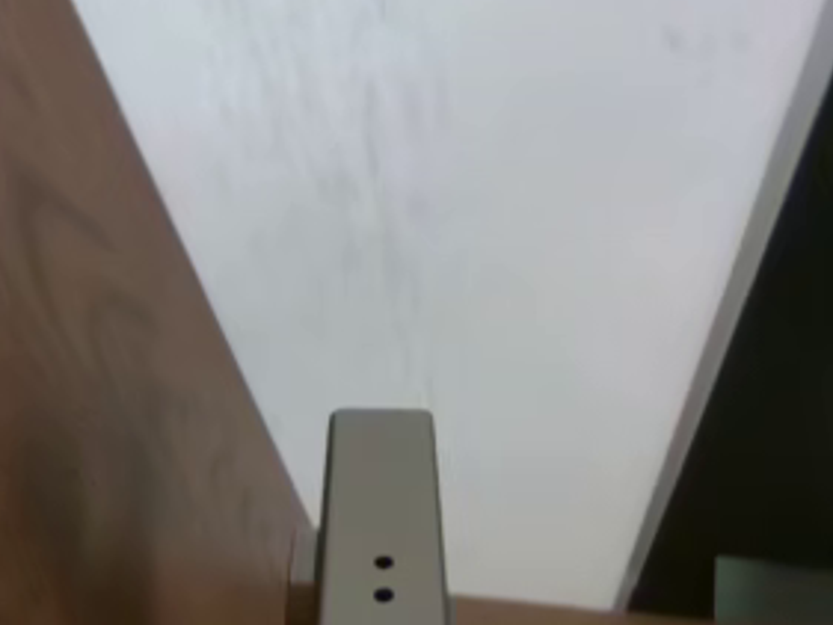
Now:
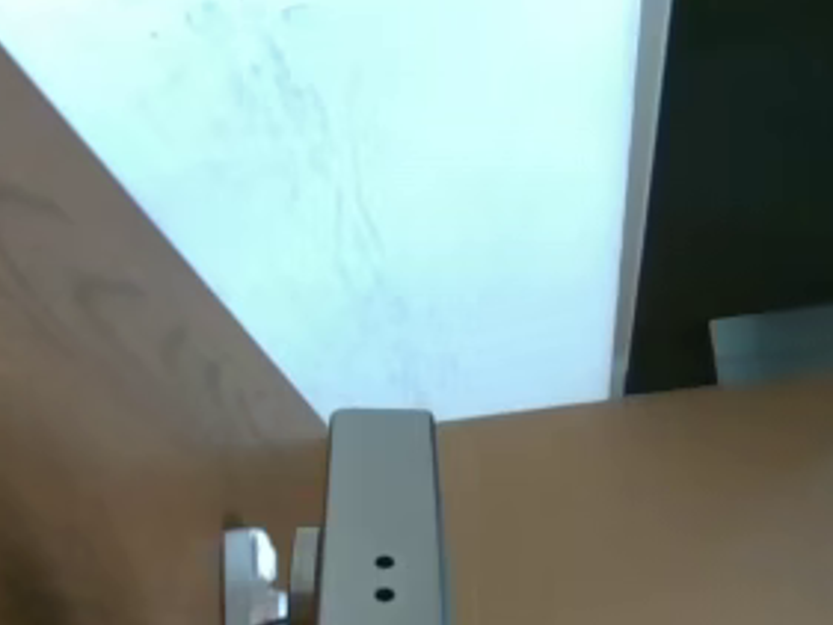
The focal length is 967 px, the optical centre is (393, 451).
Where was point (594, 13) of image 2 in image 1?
[686, 266]
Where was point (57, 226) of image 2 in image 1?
[150, 337]
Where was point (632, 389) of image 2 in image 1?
[635, 606]
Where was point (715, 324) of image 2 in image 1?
[721, 561]
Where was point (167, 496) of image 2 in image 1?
[177, 610]
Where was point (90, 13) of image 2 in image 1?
[236, 162]
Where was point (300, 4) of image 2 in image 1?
[426, 198]
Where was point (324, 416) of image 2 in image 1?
hidden
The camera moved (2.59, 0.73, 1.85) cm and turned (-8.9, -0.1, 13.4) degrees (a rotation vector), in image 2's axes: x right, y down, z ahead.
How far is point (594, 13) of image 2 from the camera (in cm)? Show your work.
In image 1: (686, 266)
Lens distortion: small
Without the rotation = (686, 266) rotated by (8.9, 0.1, -13.4) degrees = (631, 38)
Disparity in x = 631 - 594 = 37 px
Pixels from centre = 631 - 393 = 238 px
Depth = (focal length * move right - pixels from centre * move ahead) / disparity = (967 * 2.59 - 238 * 1.85) / 37 = (2504.53 - 440.3) / 37 = 2064.23 / 37 = 55.8 cm
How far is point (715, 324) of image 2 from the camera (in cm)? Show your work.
In image 1: (721, 561)
Lens distortion: small
Without the rotation = (721, 561) rotated by (8.9, 0.1, -13.4) degrees = (722, 332)
Disparity in y = 332 - 324 = 8 px, too small to triangulate
Depth: about 102.9 cm
